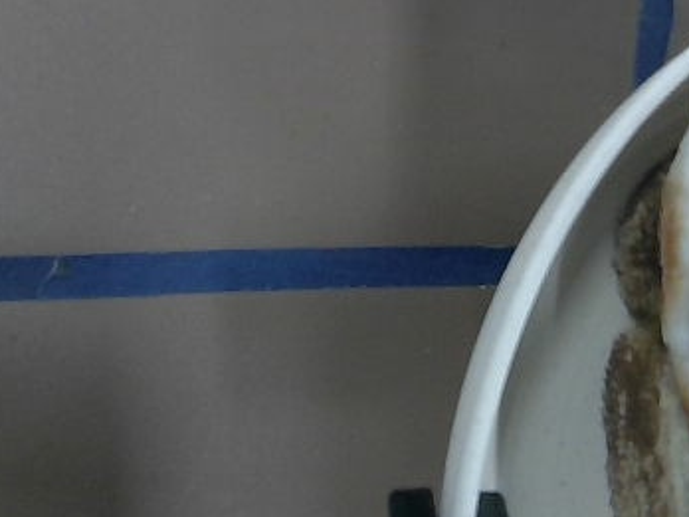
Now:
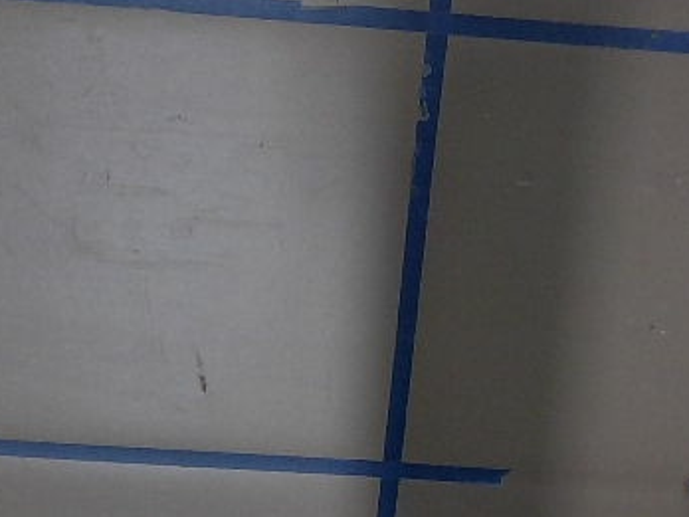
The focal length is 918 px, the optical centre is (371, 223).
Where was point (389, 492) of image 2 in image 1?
out of view
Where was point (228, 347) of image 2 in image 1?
out of view
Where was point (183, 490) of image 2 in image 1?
out of view
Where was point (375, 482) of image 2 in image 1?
out of view
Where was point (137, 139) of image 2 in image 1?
out of view
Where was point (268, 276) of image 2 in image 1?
out of view
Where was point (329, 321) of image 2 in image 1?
out of view
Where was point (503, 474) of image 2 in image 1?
out of view
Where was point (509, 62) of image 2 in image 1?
out of view
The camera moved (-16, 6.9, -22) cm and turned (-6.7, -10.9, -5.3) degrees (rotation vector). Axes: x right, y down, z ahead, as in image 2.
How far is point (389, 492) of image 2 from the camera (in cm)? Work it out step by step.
In image 1: out of view, so can't triangulate
Depth ≈ 49.9 cm
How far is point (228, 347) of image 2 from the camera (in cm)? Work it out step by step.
In image 1: out of view, so can't triangulate
Depth ≈ 47.1 cm
